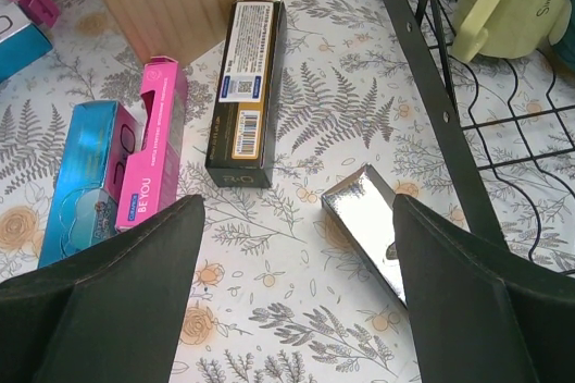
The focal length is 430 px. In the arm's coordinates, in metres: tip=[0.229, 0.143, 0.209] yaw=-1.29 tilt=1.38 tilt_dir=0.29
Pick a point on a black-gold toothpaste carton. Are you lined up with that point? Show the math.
Black-gold toothpaste carton: pixel (246, 112)
Where the gripper would land if lowered vertically: (321, 302)
Error right in the picture ≈ -0.058 m
Error up in the picture ≈ 0.145 m
Picture right, in the arm's axes = (cos(yaw), sin(yaw)) = (cos(-1.29), sin(-1.29)) = (0.277, -0.961)
Picture up, in the arm's axes = (-sin(yaw), cos(yaw)) = (0.961, 0.277)
Move = error right × picture right + error up × picture up = -0.058 × (0.277, -0.961) + 0.145 × (0.961, 0.277) = (0.123, 0.096) m
Target = tip + move = (0.229, 0.143) + (0.123, 0.096) = (0.352, 0.239) m
Length of the move = √(0.123² + 0.096²) = 0.156 m
Lined up (within 0.02 m)? 0.156 ≥ 0.02, so no
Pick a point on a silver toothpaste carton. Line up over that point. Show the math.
Silver toothpaste carton: pixel (359, 204)
Where the gripper would land if lowered vertically: (321, 302)
Error right in the picture ≈ 0.030 m
Error up in the picture ≈ 0.061 m
Picture right, in the arm's axes = (cos(yaw), sin(yaw)) = (cos(-1.29), sin(-1.29)) = (0.277, -0.961)
Picture up, in the arm's axes = (-sin(yaw), cos(yaw)) = (0.961, 0.277)
Move = error right × picture right + error up × picture up = 0.030 × (0.277, -0.961) + 0.061 × (0.961, 0.277) = (0.067, -0.012) m
Target = tip + move = (0.229, 0.143) + (0.067, -0.012) = (0.296, 0.131) m
Length of the move = √(0.067² + (-0.012)²) = 0.068 m
Lined up already (within 0.02 m)? 0.068 ≥ 0.02, so no
